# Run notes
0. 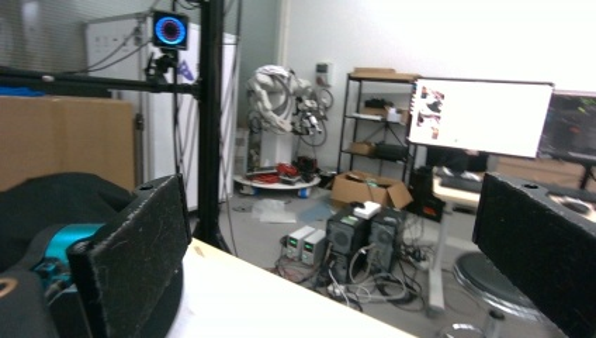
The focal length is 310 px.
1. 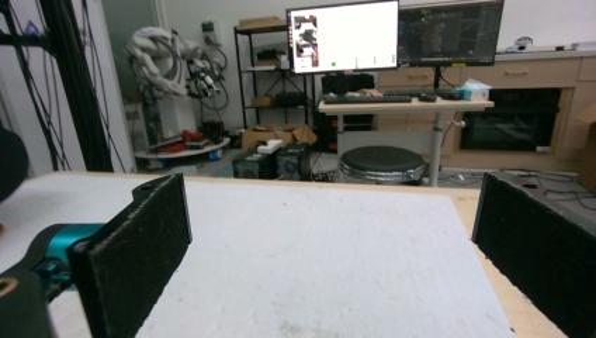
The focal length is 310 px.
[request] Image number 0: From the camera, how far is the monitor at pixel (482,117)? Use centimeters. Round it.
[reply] 154 cm
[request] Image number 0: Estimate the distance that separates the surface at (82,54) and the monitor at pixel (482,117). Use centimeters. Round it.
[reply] 273 cm
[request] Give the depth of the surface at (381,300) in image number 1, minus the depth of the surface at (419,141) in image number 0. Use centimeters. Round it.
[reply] -145 cm
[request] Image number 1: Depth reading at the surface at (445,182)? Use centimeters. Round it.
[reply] 236 cm
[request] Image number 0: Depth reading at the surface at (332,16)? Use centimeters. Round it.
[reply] 355 cm
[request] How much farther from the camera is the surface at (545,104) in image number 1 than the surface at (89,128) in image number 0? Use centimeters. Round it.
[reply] 61 cm
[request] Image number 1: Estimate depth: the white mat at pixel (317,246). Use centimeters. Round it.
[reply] 34 cm
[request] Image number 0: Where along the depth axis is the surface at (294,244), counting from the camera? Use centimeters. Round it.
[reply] 193 cm
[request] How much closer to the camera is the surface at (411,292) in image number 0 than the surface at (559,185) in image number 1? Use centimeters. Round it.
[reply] 53 cm
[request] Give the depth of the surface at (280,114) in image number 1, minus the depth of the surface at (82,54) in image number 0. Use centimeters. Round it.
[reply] 131 cm
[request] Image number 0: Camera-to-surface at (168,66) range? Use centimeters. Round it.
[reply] 122 cm
